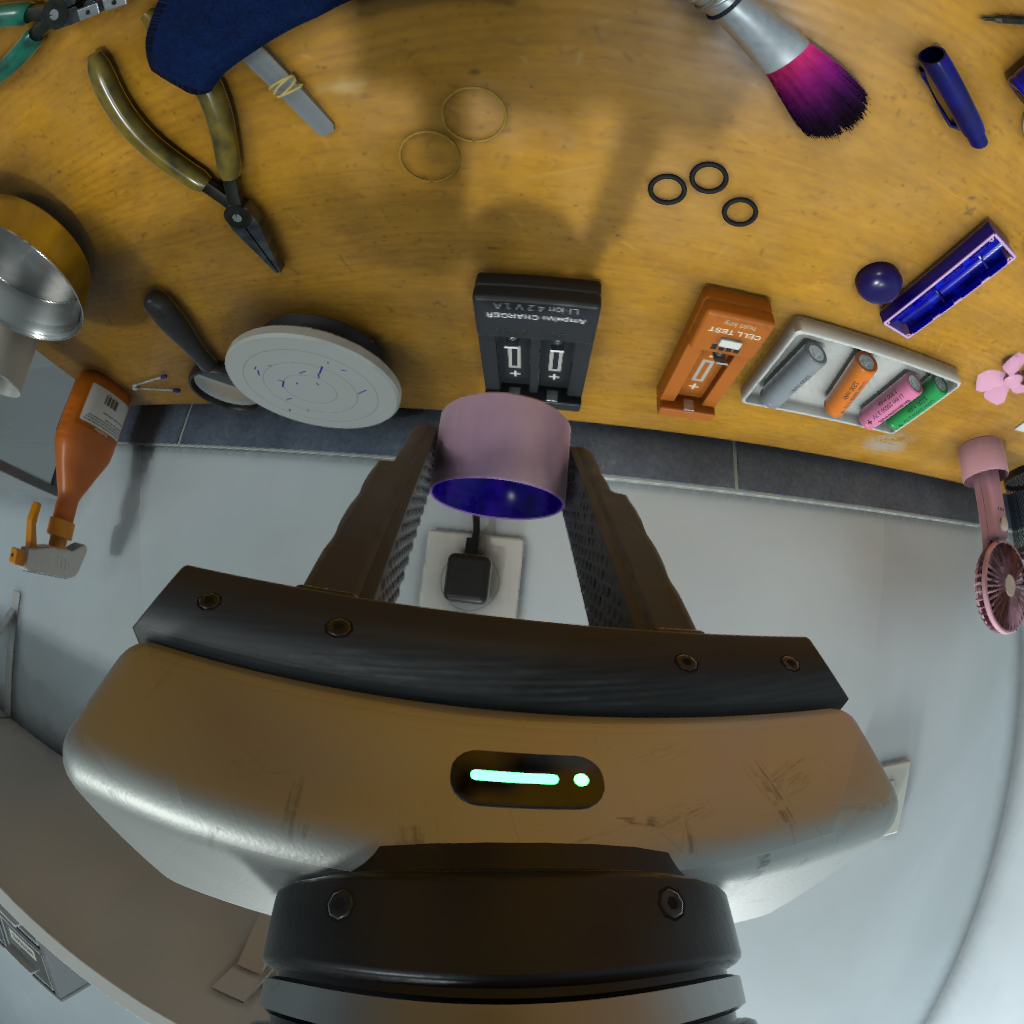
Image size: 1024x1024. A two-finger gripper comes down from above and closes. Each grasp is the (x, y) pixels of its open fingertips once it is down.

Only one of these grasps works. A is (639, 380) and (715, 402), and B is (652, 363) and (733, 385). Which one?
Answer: B

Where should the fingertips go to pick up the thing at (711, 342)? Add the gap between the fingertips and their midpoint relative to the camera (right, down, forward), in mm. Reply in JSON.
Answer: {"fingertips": [[657, 348], [748, 366]], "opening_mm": 68, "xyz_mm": [129, -104, 289]}

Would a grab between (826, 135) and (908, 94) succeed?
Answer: No

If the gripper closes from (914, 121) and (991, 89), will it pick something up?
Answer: Yes

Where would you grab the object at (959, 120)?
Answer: [[916, 115], [981, 81]]

